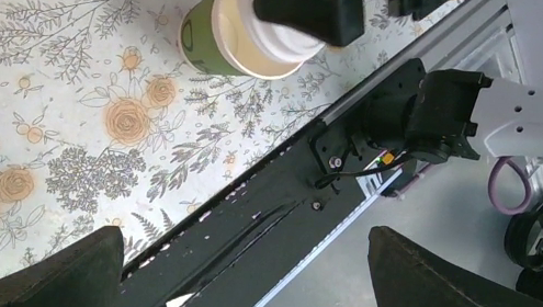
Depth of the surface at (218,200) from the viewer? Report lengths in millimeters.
477 mm.
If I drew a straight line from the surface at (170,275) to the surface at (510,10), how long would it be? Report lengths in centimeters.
62.6 cm.
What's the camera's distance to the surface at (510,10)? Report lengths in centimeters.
72.3 cm.
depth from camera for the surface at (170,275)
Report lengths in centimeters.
45.0 cm.
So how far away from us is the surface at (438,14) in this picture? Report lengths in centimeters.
63.8 cm.
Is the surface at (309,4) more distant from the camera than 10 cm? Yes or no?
Yes.
